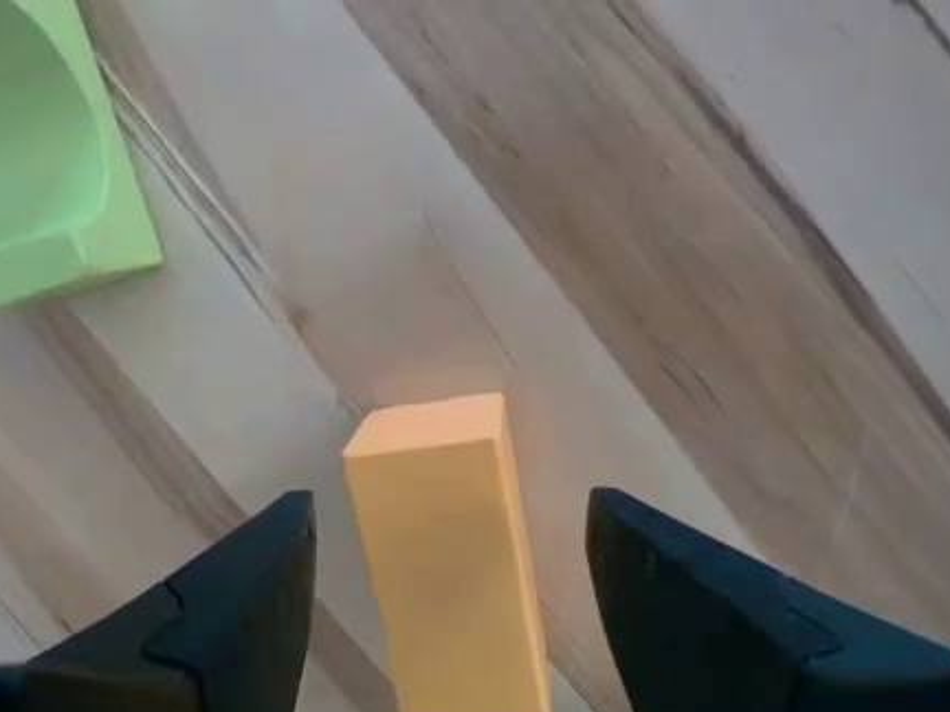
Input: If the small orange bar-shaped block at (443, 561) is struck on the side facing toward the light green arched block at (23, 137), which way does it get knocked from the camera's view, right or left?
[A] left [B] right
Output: [B]
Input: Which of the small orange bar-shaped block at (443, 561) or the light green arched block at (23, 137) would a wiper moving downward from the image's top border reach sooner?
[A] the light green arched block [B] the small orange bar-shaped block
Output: [A]
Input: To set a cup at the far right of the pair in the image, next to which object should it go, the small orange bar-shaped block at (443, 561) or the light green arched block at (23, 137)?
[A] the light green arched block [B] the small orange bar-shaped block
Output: [B]
